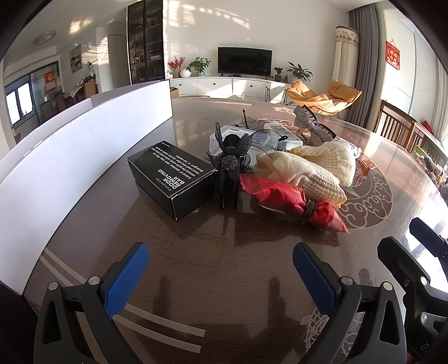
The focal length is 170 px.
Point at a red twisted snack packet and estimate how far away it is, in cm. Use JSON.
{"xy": [283, 197], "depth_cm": 13.6}
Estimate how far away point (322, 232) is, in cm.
15.1
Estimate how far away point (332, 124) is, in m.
0.423
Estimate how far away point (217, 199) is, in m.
0.178
